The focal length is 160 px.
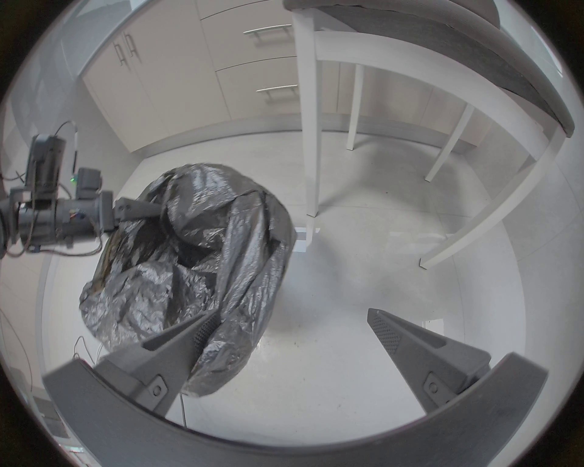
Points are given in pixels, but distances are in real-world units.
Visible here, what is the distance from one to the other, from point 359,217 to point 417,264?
205 mm

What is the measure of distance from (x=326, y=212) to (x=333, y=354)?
0.349m

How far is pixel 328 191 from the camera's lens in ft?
1.553

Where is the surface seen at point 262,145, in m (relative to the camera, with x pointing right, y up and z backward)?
(-0.129, 0.384, -0.631)

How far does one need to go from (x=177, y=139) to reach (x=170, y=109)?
21.6 centimetres

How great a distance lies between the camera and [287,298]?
338 millimetres

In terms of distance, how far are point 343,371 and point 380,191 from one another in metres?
0.503

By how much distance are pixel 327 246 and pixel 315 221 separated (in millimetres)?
78

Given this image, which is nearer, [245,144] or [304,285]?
[304,285]

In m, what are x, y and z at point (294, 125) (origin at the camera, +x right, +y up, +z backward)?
(0.010, 0.503, -0.645)

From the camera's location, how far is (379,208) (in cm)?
43.2

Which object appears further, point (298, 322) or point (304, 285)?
point (304, 285)

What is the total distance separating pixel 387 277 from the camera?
0.338 meters

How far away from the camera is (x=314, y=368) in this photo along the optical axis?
262 mm

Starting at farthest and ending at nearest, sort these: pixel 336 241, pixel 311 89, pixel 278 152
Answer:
pixel 278 152 > pixel 336 241 > pixel 311 89

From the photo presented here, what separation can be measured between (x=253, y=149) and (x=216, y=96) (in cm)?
28.2

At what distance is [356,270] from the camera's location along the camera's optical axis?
13.96 inches

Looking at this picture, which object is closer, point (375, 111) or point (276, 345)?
point (276, 345)

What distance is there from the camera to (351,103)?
481 mm

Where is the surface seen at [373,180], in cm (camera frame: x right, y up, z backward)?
(27.8, 17.9, -48.4)

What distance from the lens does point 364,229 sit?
0.404 metres

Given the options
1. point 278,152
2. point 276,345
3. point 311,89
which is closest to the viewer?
point 311,89

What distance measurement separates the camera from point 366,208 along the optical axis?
43.4cm
